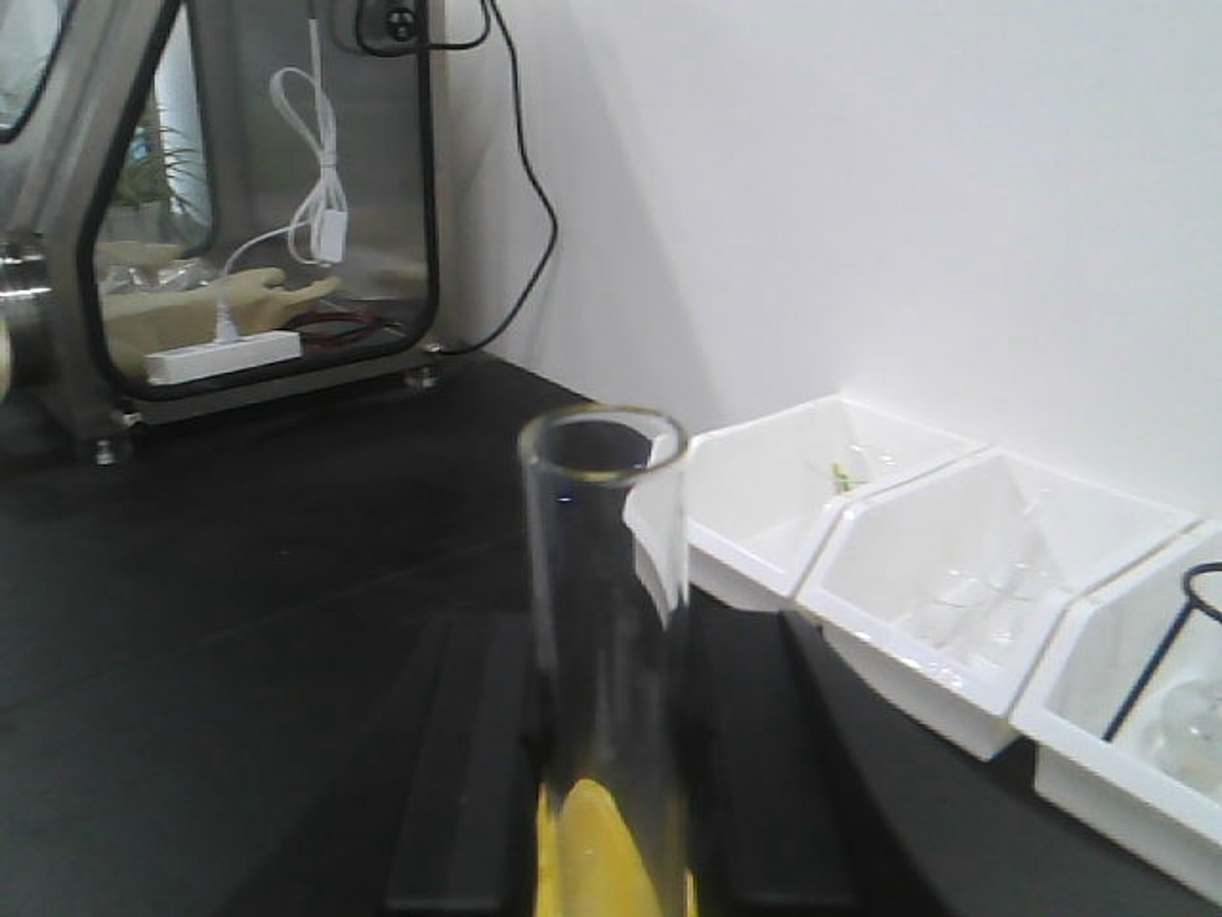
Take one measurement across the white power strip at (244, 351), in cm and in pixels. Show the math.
Physical span: about 16.9 cm
Edges: (148, 371), (298, 341)
Span in pixels = sqrt((298 - 148)^2 + (371 - 341)^2) = 153 px
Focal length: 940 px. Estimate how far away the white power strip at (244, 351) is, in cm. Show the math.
Distance = focal length * physical span / span in pixels = 940 * 16.9 / 153 = 103.8 cm
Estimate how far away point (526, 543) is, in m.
0.826
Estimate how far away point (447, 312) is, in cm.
119.4
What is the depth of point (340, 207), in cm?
107.4
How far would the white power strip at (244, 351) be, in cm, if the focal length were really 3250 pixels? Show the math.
Distance = focal length * physical span / span in pixels = 3250 * 16.9 / 153 = 359.0 cm
